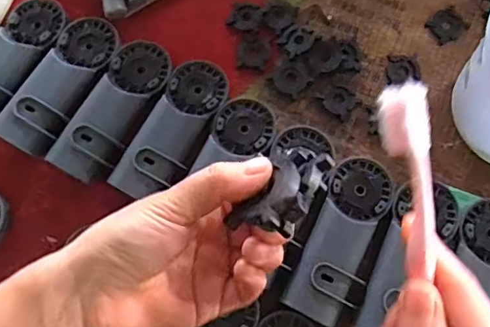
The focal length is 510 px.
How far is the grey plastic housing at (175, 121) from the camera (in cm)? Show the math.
Edge pixels: (214, 64), (134, 198)
True size: about 16.5 cm
Size in the image = sqrt((214 - 134)^2 + (198 - 64)^2) = 156 px
Depth = focal length * true size / size in the image = 510 * 16.5 / 156 = 53.9 cm
